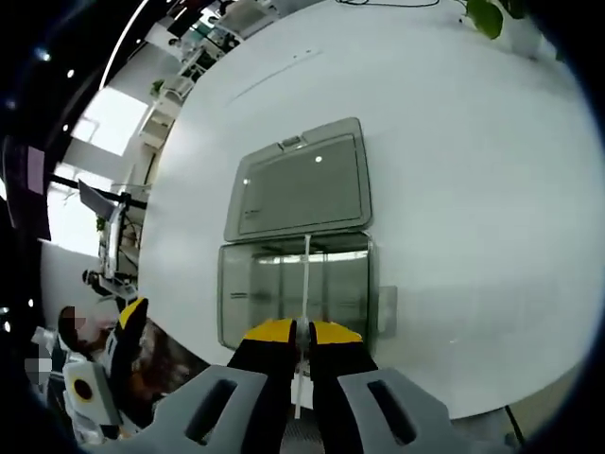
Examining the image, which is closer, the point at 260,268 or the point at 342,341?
the point at 342,341

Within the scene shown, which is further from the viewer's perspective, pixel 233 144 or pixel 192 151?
pixel 192 151

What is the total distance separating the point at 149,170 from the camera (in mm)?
3451

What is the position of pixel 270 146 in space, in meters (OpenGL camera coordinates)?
(-0.040, 0.103, -0.225)

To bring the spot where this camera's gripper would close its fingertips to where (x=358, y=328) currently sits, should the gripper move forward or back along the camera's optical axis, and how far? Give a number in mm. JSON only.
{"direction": "forward", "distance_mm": 35}

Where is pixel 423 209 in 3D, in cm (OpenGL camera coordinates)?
(10.6, 1.9, -15.4)

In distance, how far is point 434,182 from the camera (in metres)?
0.151

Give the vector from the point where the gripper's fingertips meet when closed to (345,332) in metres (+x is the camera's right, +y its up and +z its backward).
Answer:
(0.018, 0.009, 0.032)

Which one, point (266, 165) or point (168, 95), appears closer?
point (266, 165)

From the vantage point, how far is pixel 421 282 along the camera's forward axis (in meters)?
0.143

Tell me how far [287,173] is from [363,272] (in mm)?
126

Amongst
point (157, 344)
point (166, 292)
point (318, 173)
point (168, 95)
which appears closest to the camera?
point (318, 173)

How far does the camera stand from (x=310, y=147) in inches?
7.78

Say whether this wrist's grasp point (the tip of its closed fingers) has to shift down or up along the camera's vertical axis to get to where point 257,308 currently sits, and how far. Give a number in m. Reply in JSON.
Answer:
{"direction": "down", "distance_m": 0.031}

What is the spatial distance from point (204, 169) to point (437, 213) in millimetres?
406

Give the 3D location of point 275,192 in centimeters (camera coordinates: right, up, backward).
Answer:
(-3.0, 4.1, -20.8)

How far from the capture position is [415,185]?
0.527 ft

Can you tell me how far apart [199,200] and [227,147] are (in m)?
0.116

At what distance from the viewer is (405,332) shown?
140 mm

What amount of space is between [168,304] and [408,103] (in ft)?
1.855

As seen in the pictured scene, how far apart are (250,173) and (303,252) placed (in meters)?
0.119

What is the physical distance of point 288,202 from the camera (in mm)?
194

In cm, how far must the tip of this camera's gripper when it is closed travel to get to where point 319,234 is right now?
6.8

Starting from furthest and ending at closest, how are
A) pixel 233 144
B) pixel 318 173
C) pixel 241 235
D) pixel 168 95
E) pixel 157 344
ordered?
pixel 168 95, pixel 157 344, pixel 233 144, pixel 241 235, pixel 318 173

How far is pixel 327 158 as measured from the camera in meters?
0.182

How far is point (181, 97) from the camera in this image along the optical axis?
7.665 ft
